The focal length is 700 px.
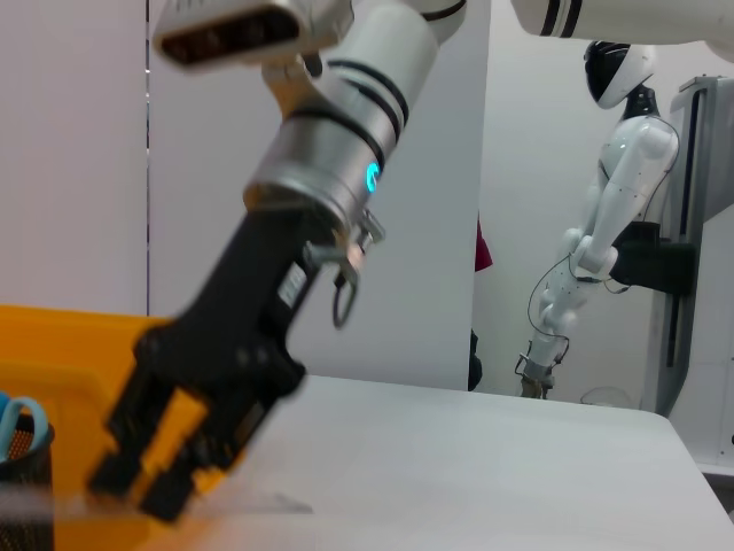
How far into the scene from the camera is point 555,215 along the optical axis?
7.500ft

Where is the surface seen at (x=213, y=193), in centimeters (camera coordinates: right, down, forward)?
(-17.5, -10.3, 84.4)

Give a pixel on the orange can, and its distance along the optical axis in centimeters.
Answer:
(69,346), 51.9 centimeters

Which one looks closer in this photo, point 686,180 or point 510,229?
point 686,180

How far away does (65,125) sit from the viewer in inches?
27.63

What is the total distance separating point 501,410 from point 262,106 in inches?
17.30

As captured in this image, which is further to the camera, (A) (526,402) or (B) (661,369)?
(B) (661,369)

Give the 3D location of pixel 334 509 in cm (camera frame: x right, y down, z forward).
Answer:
(-1.7, 16.0, 48.6)

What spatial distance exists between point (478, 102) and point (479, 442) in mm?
383

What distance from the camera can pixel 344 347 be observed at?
0.831 m

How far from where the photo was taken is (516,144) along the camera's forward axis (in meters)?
2.254

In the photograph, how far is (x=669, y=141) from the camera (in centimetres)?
172.4

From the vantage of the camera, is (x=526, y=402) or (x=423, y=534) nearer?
(x=423, y=534)

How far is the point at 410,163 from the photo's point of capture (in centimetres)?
80.4

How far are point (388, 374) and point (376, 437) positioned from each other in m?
0.206

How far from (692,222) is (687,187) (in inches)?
3.68

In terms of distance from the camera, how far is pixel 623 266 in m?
1.934

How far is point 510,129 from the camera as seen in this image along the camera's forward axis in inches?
88.41
